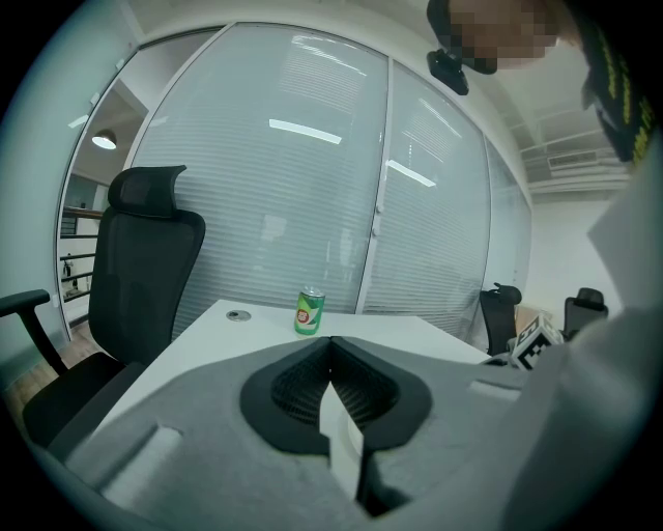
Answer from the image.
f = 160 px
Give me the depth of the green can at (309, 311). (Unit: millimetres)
~355 mm
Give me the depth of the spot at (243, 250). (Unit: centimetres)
~50.4 cm
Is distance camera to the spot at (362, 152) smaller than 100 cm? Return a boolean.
true
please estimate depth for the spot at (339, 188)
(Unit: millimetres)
~566 mm
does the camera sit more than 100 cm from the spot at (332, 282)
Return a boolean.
false
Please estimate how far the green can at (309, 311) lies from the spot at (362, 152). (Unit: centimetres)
~64.5 cm
